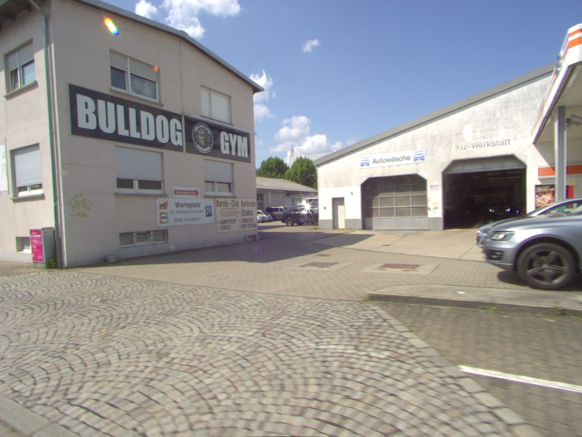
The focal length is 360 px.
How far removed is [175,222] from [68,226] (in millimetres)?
3941

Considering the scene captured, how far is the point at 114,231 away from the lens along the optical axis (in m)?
11.4

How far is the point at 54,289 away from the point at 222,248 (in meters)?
7.67

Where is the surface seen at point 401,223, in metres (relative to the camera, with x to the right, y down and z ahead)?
(6.80, 0.31, 22.15)

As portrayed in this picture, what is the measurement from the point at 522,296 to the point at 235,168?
13497 millimetres

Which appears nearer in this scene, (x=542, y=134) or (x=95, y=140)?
(x=95, y=140)

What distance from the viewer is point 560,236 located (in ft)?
18.3

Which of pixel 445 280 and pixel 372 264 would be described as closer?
pixel 445 280

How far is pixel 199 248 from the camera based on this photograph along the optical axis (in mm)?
14458

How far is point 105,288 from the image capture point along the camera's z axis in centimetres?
710

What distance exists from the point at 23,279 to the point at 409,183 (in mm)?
19419

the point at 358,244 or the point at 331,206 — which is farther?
the point at 331,206

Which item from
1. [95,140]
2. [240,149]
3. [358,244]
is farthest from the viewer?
[240,149]

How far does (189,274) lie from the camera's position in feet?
28.2

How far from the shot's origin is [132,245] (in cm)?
1210

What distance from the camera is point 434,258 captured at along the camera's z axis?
9.86 meters

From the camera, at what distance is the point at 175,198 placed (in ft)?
44.5

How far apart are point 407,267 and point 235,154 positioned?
35.1ft

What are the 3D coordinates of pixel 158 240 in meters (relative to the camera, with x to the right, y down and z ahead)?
(-4.87, 0.77, 12.98)

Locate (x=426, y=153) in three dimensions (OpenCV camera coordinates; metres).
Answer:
(7.79, -3.60, 20.82)

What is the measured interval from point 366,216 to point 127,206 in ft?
50.7

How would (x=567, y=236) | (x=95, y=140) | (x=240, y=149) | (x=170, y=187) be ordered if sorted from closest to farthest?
(x=567, y=236), (x=95, y=140), (x=170, y=187), (x=240, y=149)

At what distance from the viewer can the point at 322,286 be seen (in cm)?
681
